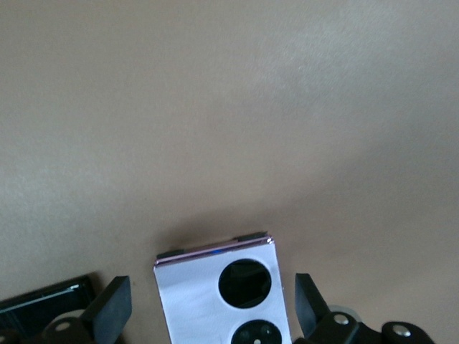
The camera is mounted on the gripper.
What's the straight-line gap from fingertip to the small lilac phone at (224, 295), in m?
0.012 m
